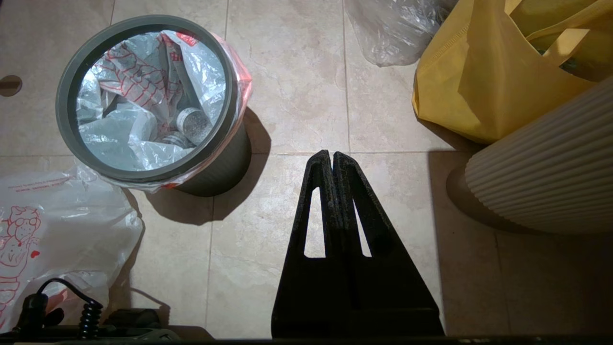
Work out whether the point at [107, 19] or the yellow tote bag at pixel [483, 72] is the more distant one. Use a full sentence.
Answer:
Depth comparison of the point at [107, 19] and the yellow tote bag at pixel [483, 72]: the farther is the point at [107, 19].
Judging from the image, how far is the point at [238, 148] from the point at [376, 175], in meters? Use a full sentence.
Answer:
The segment joining the point at [238, 148] and the point at [376, 175] has a length of 0.315 meters.
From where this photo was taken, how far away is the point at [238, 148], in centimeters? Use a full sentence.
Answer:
The point at [238, 148] lies at roughly 56.5 centimeters from the camera.
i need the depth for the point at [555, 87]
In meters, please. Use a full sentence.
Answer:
The point at [555, 87] lies at roughly 0.416 meters from the camera.
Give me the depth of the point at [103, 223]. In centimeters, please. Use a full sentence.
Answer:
The camera is separated from the point at [103, 223] by 60.6 centimeters.
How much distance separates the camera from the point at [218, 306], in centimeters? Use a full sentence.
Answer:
The distance from the camera to the point at [218, 306] is 62.9 centimeters.
